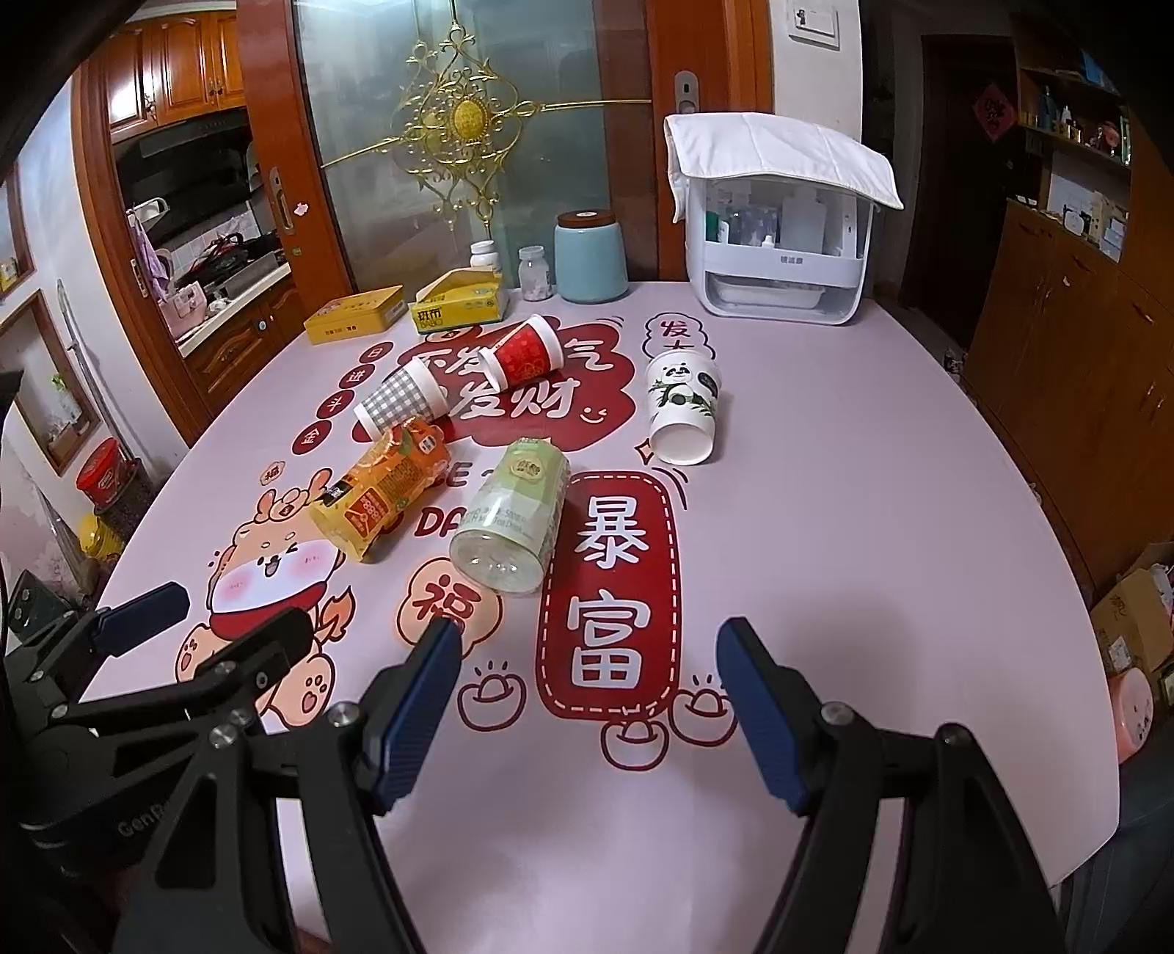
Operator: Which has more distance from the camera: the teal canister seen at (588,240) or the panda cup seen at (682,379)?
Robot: the teal canister
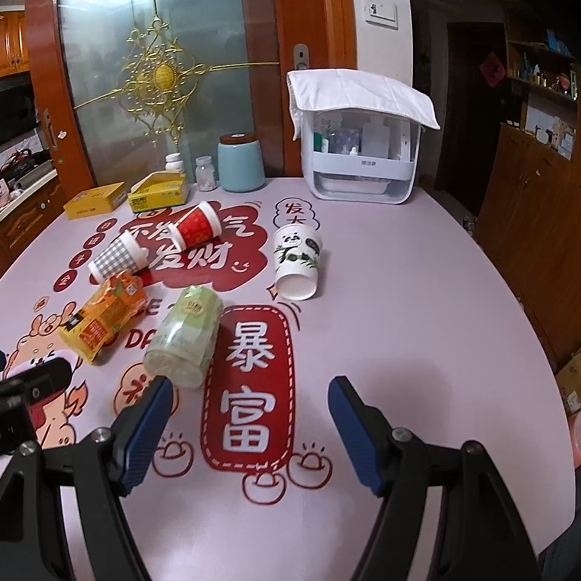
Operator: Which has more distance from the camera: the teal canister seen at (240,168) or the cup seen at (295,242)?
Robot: the teal canister
